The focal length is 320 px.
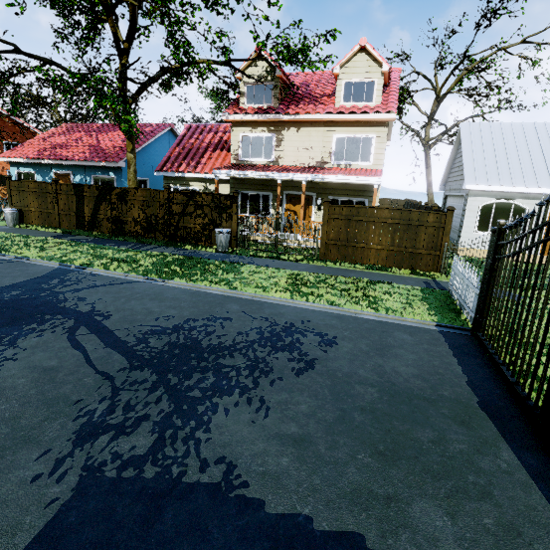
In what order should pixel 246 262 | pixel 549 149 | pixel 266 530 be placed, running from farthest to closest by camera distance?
pixel 549 149 → pixel 246 262 → pixel 266 530

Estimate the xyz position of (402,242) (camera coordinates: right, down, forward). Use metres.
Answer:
(4.80, -1.26, 11.85)

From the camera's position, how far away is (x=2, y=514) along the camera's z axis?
3010mm

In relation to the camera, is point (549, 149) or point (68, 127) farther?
point (68, 127)

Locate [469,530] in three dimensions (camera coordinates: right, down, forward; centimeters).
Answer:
(181, 236, 304)

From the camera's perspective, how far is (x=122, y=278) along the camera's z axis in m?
9.90

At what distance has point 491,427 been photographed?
436 cm

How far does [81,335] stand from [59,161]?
20056 mm

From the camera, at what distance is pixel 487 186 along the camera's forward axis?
13.8m

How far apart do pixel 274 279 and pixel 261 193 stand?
27.2ft

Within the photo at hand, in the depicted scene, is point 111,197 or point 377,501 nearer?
point 377,501

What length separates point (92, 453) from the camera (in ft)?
12.1

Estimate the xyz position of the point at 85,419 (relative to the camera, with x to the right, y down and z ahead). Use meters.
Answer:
(-2.40, 1.81, 4.16)

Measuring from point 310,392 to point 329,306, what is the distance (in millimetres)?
3707

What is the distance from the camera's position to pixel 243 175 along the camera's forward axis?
597 inches

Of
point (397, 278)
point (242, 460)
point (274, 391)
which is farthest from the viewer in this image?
point (397, 278)

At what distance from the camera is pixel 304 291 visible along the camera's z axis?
371 inches

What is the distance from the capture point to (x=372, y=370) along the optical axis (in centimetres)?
557

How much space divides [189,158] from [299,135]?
7312 millimetres

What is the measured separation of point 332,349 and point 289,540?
358cm

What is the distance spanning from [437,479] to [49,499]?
3.91 metres

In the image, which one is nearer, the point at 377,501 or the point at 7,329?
the point at 377,501

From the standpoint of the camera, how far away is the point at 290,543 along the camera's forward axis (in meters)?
2.87
